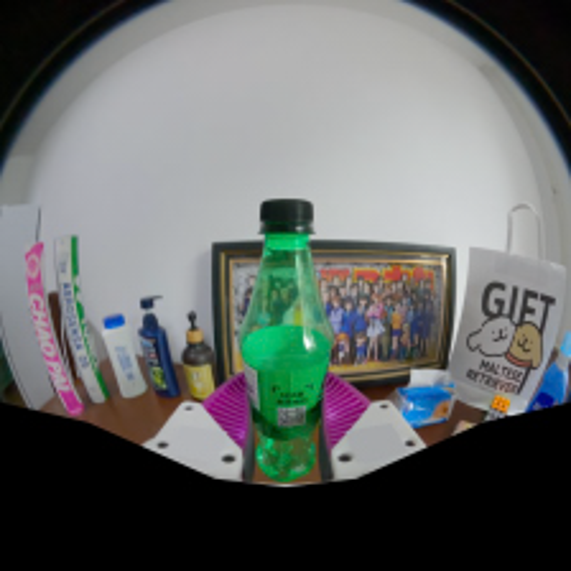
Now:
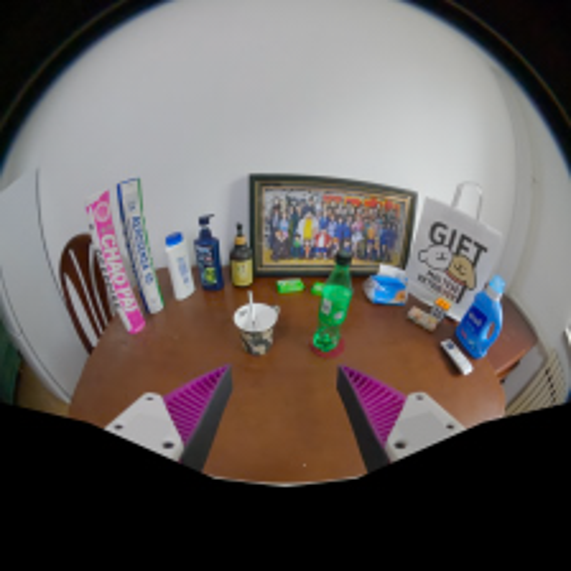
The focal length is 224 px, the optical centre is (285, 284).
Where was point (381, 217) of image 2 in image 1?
[409, 295]
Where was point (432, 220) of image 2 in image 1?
[483, 282]
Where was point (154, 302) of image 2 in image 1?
[93, 390]
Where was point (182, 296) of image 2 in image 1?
[129, 394]
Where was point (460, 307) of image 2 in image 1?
[521, 398]
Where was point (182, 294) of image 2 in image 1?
[128, 391]
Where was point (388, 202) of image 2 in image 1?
[418, 270]
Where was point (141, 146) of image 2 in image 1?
[111, 206]
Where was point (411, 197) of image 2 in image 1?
[447, 256]
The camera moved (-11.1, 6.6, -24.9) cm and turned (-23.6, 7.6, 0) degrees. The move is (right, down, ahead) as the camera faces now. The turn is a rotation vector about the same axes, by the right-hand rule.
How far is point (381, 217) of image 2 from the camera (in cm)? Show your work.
In image 1: (409, 295)
Lens distortion: too large to triangulate
Depth by eye ≈ 74.0 cm
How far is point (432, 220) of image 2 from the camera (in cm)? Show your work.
In image 1: (483, 282)
Lens distortion: too large to triangulate
Depth by eye ≈ 59.3 cm
